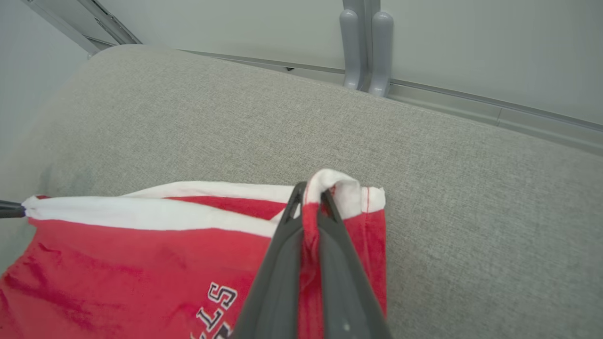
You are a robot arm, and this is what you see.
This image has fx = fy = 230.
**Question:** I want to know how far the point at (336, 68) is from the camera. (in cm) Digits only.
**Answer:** 58.2

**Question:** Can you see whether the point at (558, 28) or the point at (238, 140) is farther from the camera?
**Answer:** point at (558, 28)

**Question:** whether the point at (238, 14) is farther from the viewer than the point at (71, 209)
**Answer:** Yes

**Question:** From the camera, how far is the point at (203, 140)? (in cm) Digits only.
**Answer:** 23.1

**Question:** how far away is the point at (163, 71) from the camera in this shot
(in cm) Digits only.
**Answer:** 31.5

